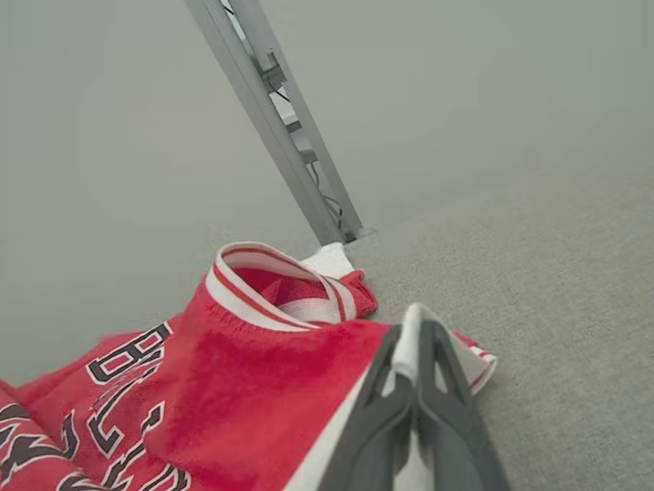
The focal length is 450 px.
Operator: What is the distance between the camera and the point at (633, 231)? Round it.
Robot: approx. 23 cm
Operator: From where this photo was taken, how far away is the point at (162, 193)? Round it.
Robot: approx. 65 cm
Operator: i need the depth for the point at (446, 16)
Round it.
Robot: approx. 55 cm
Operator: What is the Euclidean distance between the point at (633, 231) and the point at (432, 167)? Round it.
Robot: approx. 42 cm
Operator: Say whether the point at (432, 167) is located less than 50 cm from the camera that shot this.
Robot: no
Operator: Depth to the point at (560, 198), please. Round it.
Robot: approx. 29 cm
